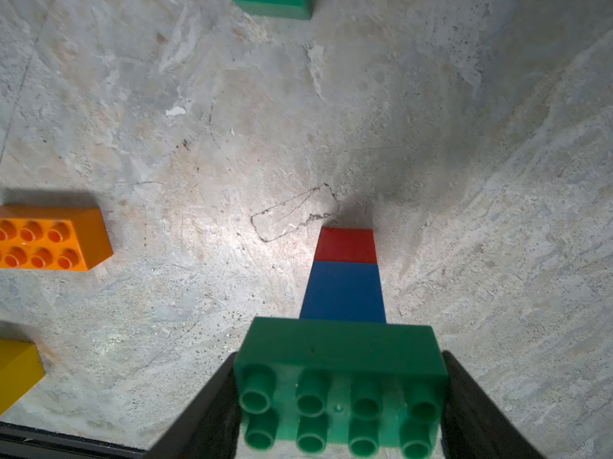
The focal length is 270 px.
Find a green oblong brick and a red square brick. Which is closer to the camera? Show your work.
Green oblong brick: pixel (341, 385), depth ≈ 7.8 cm
Red square brick: pixel (346, 245), depth ≈ 15.3 cm
Depths: 7.8 < 15.3
Closer: green oblong brick
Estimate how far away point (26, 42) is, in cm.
14.1
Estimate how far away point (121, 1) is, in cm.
13.4
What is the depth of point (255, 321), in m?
0.090
